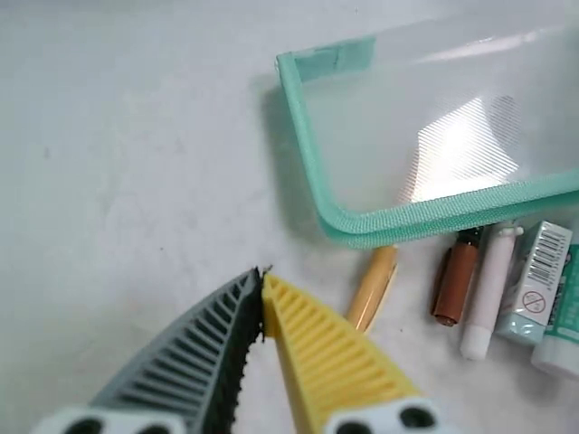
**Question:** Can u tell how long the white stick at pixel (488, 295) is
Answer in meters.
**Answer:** 0.071 meters

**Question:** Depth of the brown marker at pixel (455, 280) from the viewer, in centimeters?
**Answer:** 20.1 centimeters

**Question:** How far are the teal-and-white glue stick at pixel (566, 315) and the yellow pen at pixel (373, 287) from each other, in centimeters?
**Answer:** 8.6 centimeters

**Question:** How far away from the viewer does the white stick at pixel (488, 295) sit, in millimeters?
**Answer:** 198 millimeters

